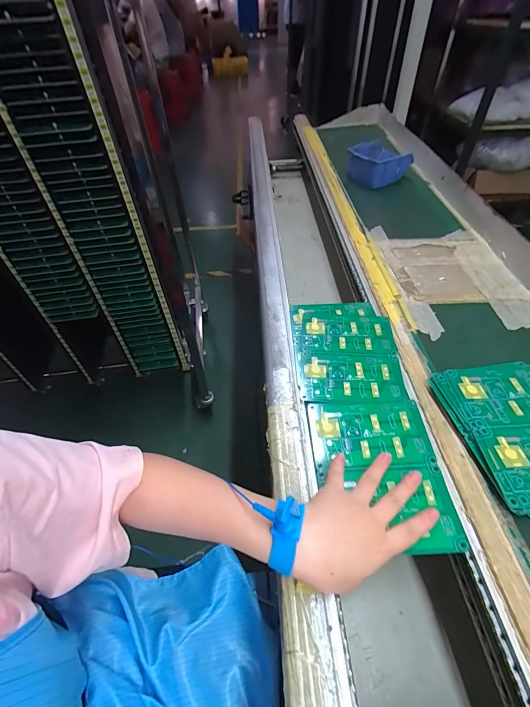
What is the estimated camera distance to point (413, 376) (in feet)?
1.50

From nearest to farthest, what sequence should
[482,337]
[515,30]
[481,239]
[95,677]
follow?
1. [95,677]
2. [482,337]
3. [481,239]
4. [515,30]

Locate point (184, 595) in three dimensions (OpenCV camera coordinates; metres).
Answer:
(-0.102, 0.307, 0.428)

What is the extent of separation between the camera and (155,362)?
43.03 inches

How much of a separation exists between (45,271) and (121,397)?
2.075ft

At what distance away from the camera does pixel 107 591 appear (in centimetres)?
40.7

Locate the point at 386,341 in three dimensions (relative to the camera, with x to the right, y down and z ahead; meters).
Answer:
(0.179, -0.018, 0.497)

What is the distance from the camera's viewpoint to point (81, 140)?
65.3cm

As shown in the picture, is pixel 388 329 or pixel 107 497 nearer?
pixel 107 497

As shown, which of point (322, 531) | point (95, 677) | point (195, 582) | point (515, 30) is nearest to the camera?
point (322, 531)

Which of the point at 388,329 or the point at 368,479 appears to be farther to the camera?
the point at 388,329

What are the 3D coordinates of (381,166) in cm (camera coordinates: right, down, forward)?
(28.3, -45.4, 81.7)

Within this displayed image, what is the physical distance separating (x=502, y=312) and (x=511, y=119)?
177.5 cm

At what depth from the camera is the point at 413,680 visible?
345mm

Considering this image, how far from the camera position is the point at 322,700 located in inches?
9.98

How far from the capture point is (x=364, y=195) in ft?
2.80

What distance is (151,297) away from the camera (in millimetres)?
913

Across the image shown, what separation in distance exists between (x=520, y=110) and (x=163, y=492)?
7.499 feet

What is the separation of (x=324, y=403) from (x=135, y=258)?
2.135 feet

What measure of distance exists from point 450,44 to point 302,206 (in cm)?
153.6

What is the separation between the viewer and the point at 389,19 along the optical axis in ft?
5.35

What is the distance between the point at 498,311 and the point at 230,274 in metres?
1.58

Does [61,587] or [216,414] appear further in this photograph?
[216,414]
